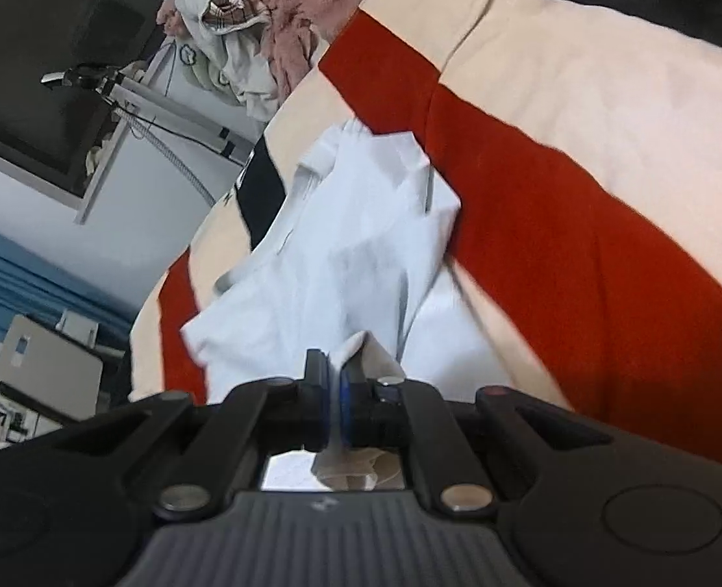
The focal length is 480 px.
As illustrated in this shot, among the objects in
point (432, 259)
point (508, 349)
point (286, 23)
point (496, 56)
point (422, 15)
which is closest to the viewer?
point (508, 349)

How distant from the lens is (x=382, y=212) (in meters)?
0.32

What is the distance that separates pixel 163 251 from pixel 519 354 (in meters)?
1.82

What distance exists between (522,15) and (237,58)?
37.13 inches

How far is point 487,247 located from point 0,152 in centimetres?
195.7

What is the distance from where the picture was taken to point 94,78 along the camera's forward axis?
108.2cm

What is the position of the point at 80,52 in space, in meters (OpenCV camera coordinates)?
(-1.016, -0.860, 1.377)

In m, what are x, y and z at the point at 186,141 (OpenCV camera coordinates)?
(-0.553, -0.477, 1.410)

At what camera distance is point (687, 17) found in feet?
0.65

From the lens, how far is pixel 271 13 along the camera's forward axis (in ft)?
3.27

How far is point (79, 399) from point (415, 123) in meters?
1.34

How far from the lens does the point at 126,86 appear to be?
1162mm

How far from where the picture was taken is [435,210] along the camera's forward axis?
29.0cm

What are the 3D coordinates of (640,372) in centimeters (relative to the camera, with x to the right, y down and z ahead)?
(11.4, 3.4, 17.1)

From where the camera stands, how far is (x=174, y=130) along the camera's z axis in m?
1.34

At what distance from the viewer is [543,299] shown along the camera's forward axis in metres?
0.22

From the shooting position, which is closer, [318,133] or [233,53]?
[318,133]

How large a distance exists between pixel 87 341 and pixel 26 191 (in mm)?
639

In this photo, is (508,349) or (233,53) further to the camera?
(233,53)

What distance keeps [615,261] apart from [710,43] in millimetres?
139

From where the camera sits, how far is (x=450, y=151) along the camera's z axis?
324 millimetres

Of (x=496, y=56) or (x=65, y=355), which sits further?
(x=65, y=355)

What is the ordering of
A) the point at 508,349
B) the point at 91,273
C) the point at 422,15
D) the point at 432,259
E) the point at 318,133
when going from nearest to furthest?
the point at 508,349, the point at 432,259, the point at 422,15, the point at 318,133, the point at 91,273
